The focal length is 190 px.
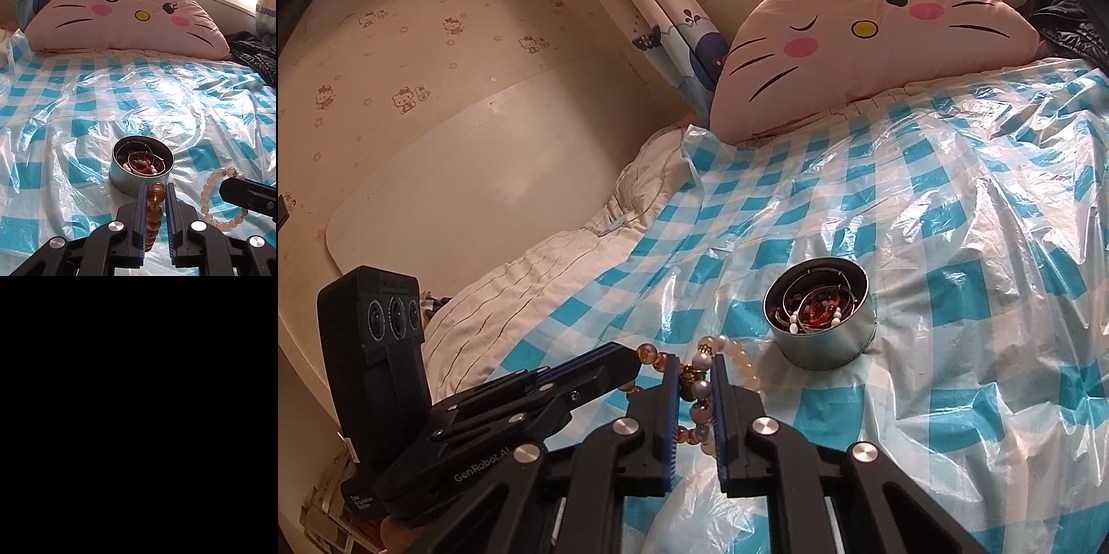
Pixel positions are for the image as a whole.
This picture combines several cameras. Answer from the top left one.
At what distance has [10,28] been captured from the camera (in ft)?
2.187

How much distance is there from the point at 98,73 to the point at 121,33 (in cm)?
30.1

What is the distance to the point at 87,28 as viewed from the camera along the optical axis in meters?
0.765

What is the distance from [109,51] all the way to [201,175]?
766 mm

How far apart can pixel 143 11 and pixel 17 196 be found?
2.985 feet

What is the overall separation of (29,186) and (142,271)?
0.208 meters

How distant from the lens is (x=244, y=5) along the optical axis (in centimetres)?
108.4

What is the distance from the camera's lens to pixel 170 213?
0.286ft

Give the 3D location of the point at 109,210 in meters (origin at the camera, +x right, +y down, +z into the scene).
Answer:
(-0.041, 0.100, 0.252)

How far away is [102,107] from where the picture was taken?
1.528 feet

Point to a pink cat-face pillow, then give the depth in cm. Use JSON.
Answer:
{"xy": [124, 19], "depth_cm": 78.3}

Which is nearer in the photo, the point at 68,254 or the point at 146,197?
the point at 68,254

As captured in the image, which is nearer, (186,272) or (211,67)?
(186,272)

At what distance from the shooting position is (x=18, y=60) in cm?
59.7

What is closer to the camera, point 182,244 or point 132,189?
point 182,244

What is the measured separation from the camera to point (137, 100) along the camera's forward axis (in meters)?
0.521

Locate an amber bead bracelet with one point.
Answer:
(154, 212)

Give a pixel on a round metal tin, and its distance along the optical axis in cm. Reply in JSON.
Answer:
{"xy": [142, 165], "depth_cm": 31.3}

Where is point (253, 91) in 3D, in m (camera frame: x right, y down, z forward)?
(0.503, -0.206, 0.712)

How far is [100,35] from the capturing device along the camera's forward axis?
808 millimetres

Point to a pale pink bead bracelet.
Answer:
[220, 200]
